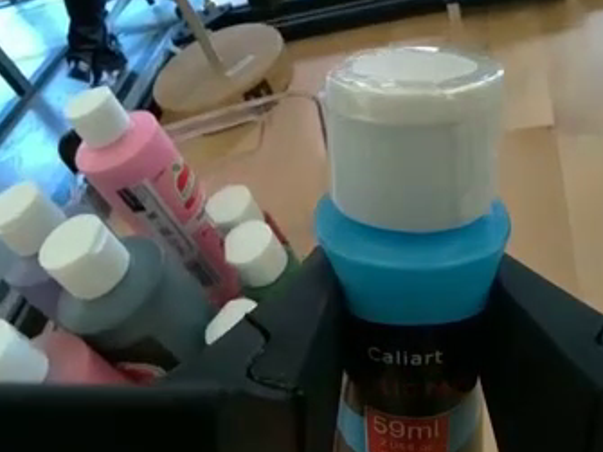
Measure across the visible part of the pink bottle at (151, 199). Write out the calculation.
True span ≈ 4.4 cm
Edges: (127, 220), (187, 169)
Span in the image = √((187 - 127)² + (220 - 169)²) = 79 px
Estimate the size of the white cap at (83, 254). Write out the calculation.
True span ≈ 3.2 cm
Edges: (57, 228), (114, 286)
Span in the image = √((114 - 57)² + (286 - 228)²) = 81 px
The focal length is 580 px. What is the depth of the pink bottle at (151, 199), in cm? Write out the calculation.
Depth = focal length · true span / span in the image = 580 · 4.4 / 79 = 32.3 cm
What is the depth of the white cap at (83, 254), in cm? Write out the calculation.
Depth = focal length · true span / span in the image = 580 · 3.2 / 81 = 22.9 cm
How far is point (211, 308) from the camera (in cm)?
26.9
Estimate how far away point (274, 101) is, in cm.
55.4
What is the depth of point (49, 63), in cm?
283.7
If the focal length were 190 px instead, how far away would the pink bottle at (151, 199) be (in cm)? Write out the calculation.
Depth = focal length · true span / span in the image = 190 · 4.4 / 79 = 10.6 cm
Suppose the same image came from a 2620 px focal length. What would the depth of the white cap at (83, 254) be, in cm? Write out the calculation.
Depth = focal length · true span / span in the image = 2620 · 3.2 / 81 = 103.5 cm
